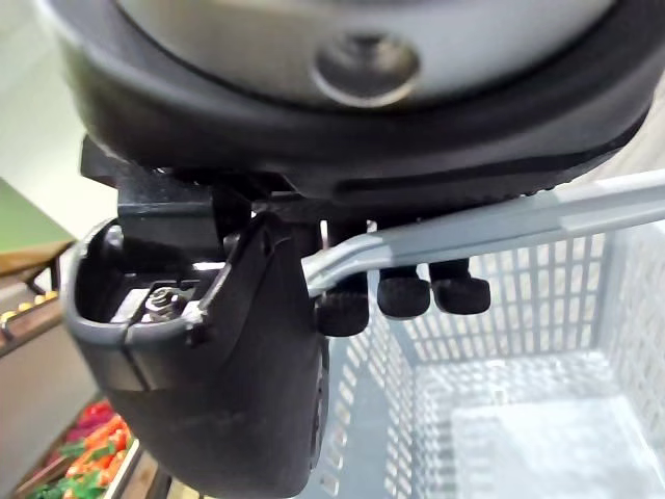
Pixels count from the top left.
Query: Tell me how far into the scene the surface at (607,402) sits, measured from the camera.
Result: Approx. 28.3 centimeters.
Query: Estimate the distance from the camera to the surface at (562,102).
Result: Approx. 4.6 centimeters.
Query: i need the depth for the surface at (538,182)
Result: Approx. 6.6 centimeters.
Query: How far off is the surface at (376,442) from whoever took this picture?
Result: Approx. 27.5 centimeters.
